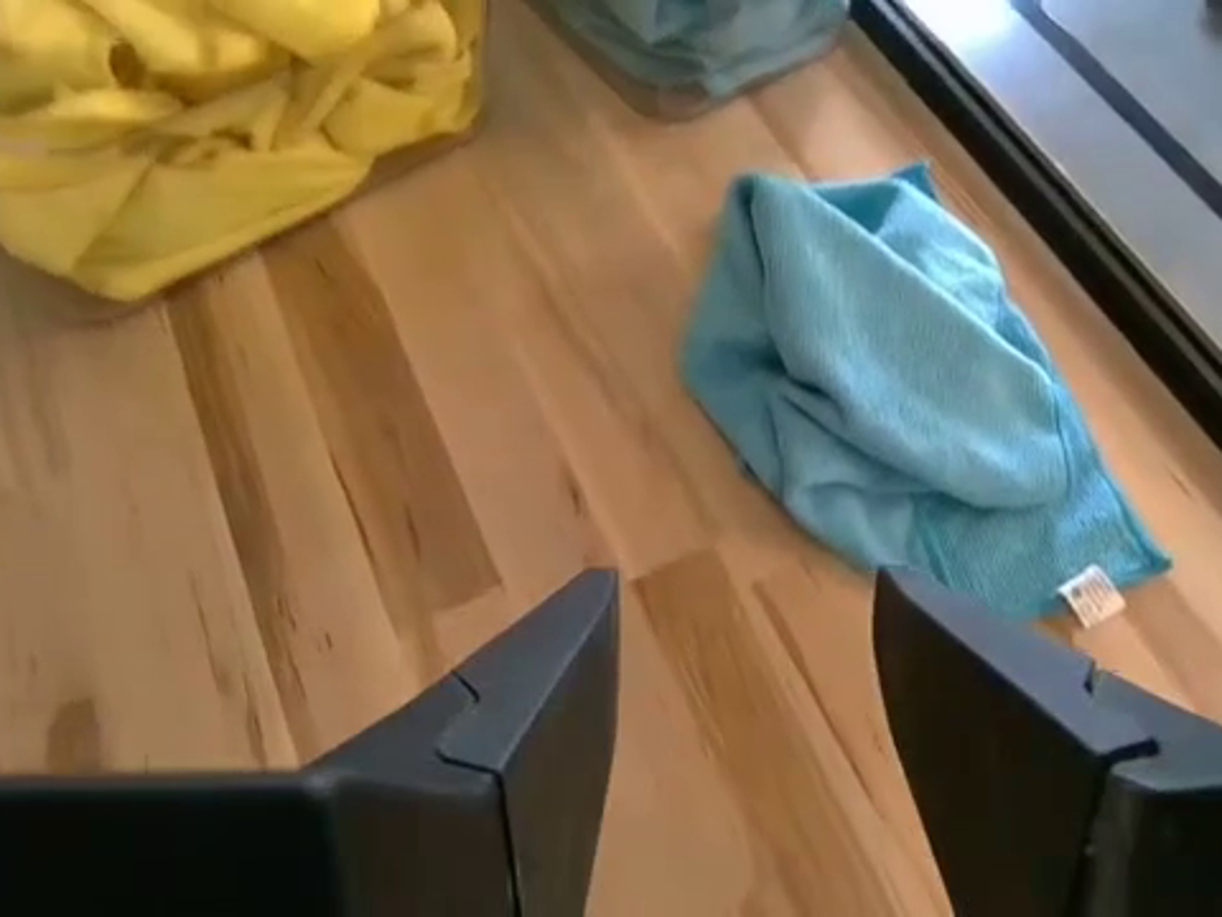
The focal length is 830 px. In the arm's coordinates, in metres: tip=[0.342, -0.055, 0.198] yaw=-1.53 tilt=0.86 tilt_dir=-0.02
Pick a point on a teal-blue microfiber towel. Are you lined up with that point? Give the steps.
Teal-blue microfiber towel: at (871, 373)
Spot straight below the gripper: (668, 790)
Gap right in the image ≈ 0.078 m
Gap up in the image ≈ 0.155 m
Image right, in the arm's axes = (cos(yaw), sin(yaw)) = (cos(-1.53), sin(-1.53)) = (0.041, -0.999)
Image up, in the arm's axes = (-sin(yaw), cos(yaw)) = (0.999, 0.041)
Move = gap right * image right + gap up * image up = 0.078 * (0.041, -0.999) + 0.155 * (0.999, 0.041) = (0.158, -0.072) m
Goal = tip + move = (0.342, -0.055) + (0.158, -0.072) = (0.500, -0.127) m
Distance to move = sqrt(0.158^2 + (-0.072)^2) = 0.174 m
Lined up (within 0.02 m)? 0.174 >= 0.02, so no
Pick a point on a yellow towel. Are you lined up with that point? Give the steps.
Yellow towel: at (151, 128)
Spot straight below the gripper: (668, 790)
Gap right in the image ≈ -0.202 m
Gap up in the image ≈ 0.218 m
Image right, in the arm's axes = (cos(yaw), sin(yaw)) = (cos(-1.53), sin(-1.53)) = (0.041, -0.999)
Image up, in the arm's axes = (-sin(yaw), cos(yaw)) = (0.999, 0.041)
Move = gap right * image right + gap up * image up = -0.202 * (0.041, -0.999) + 0.218 * (0.999, 0.041) = (0.209, 0.211) m
Goal = tip + move = (0.342, -0.055) + (0.209, 0.211) = (0.551, 0.156) m
Distance to move = sqrt(0.209^2 + 0.211^2) = 0.297 m
Lined up (within 0.02 m)? 0.297 >= 0.02, so no
